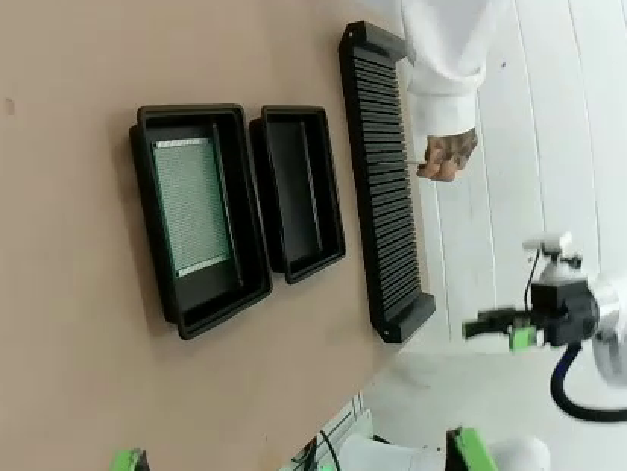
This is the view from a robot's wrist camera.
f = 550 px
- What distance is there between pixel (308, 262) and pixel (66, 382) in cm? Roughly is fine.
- 33 cm.
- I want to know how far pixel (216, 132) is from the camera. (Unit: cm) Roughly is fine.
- 52 cm.
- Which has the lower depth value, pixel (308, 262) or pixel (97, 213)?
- Pixel (97, 213).
